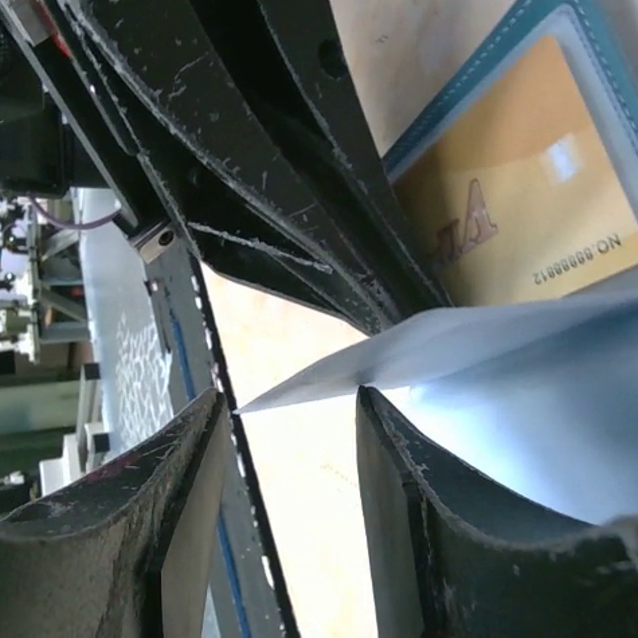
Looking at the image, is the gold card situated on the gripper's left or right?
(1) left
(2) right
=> (2) right
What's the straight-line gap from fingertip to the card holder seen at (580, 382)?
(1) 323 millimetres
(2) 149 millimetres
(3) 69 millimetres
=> (3) 69 millimetres
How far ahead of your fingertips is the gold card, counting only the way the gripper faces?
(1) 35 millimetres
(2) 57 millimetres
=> (1) 35 millimetres
